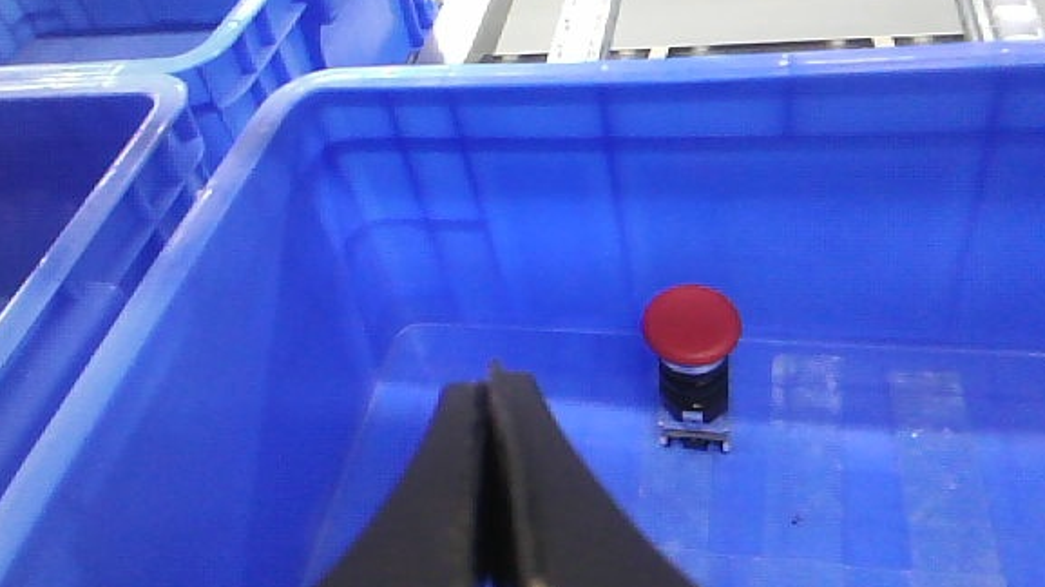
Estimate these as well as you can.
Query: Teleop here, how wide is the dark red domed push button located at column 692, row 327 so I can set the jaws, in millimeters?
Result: about 32 millimeters
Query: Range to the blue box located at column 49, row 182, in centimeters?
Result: about 47.9 centimeters
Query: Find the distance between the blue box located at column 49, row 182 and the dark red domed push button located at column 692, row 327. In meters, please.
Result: about 0.342 meters
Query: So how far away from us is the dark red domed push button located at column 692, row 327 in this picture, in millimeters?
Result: about 357 millimeters
